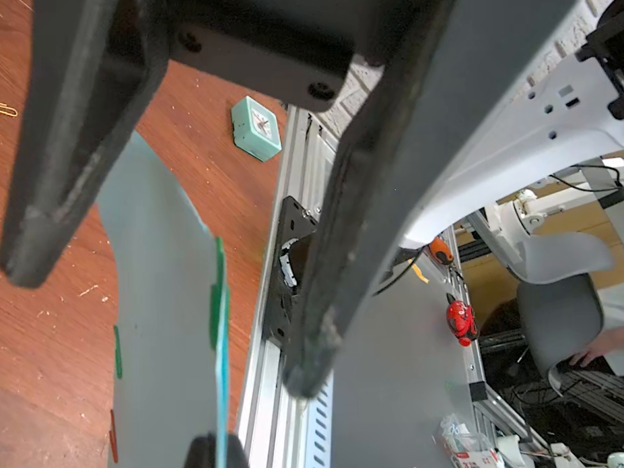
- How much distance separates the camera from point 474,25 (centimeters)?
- 8.4 centimeters
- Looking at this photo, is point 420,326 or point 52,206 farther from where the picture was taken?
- point 420,326
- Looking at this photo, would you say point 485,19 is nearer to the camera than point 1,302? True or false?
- true
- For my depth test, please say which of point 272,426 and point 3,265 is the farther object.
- point 272,426
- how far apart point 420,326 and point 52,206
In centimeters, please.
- 74.8 centimeters
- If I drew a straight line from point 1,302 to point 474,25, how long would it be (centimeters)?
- 30.4 centimeters
